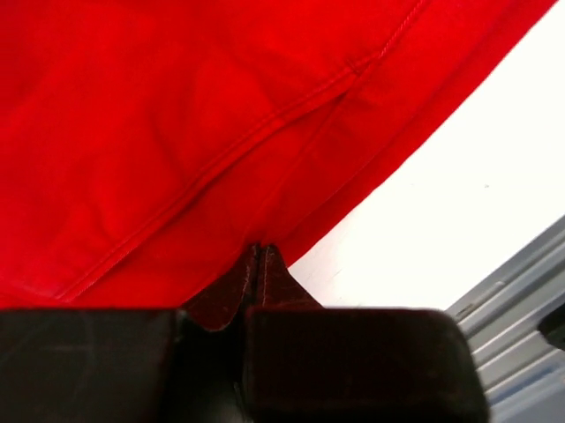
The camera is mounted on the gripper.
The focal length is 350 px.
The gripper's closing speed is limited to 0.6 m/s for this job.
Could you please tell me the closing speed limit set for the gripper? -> 0.6 m/s
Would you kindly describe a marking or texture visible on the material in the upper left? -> A line of stitching runs diagonally along a seam in the material.
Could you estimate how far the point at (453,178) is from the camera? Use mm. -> 152 millimeters
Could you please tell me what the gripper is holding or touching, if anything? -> It appears to be touching red fabric.
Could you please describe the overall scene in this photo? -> A bright red piece of fabric with stitched seams lies across a white surface, filling much of the upper left. Dark gripper parts reach in from the bottom edge, with their tips close together at the cloth. Grey, ridged strips run diagonally at the lower right.
